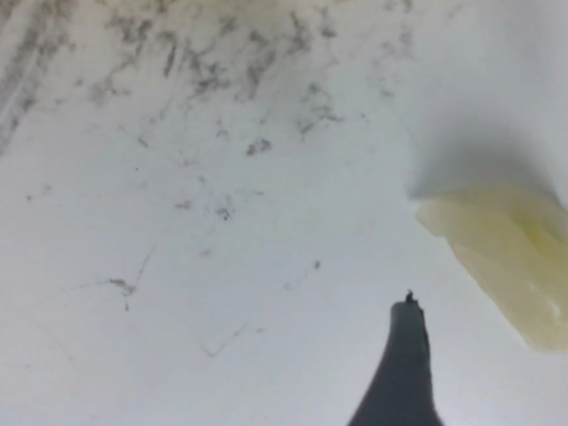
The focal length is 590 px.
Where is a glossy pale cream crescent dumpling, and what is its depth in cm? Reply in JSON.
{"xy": [505, 226], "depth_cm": 15.6}
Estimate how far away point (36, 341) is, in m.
0.158
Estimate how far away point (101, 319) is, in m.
0.159
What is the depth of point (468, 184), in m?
0.163
